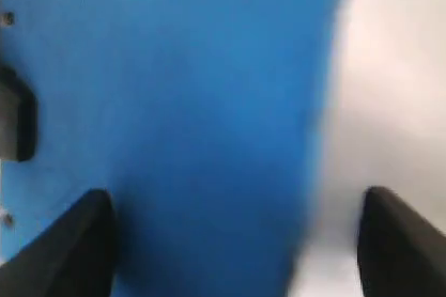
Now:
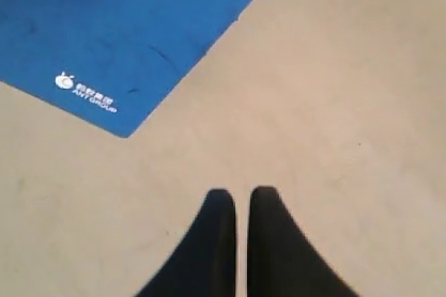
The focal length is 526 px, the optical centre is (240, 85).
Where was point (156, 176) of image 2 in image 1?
hidden
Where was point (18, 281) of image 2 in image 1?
out of view
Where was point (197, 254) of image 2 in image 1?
on the gripper
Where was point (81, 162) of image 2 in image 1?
hidden
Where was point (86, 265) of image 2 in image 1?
out of view
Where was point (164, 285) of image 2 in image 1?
on the gripper
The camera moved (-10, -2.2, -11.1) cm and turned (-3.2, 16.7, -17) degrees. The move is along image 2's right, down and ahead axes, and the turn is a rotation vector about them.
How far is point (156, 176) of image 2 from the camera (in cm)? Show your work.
Same point in image 1: hidden, so can't triangulate
Depth by eye ~ 33.5 cm
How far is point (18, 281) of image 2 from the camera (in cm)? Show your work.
Same point in image 1: out of view, so can't triangulate
Depth by eye ~ 34.6 cm
